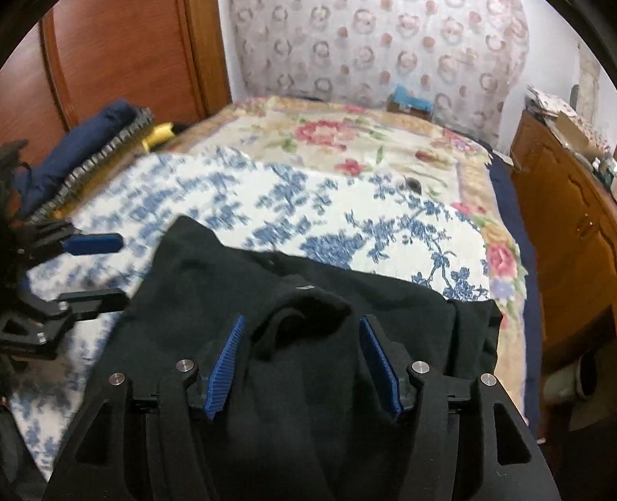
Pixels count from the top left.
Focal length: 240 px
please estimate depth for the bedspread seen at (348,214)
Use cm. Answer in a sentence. In this image, the depth of the bedspread seen at (348,214) is roughly 22.3 cm.
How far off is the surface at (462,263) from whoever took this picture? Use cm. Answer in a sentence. The surface at (462,263) is at a depth of 18.6 cm.
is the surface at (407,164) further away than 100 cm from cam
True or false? False
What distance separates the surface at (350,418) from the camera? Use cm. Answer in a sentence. The depth of the surface at (350,418) is 9.6 cm.
